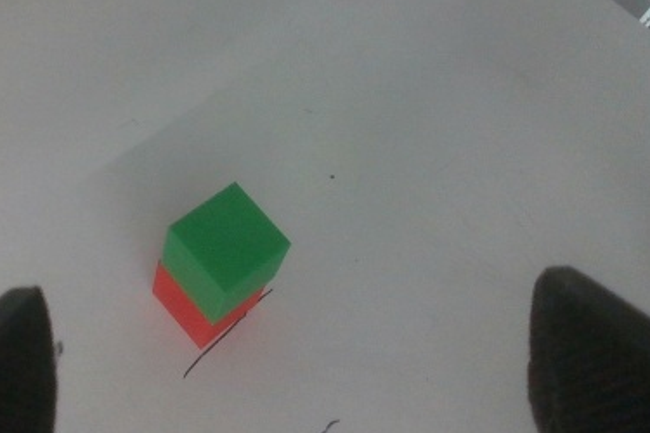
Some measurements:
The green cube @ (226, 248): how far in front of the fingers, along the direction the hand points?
11.2 in

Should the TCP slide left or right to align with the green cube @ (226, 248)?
Left

